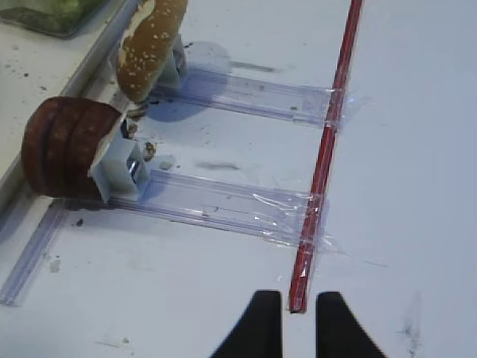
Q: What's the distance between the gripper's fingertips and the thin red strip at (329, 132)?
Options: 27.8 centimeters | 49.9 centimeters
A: 27.8 centimeters
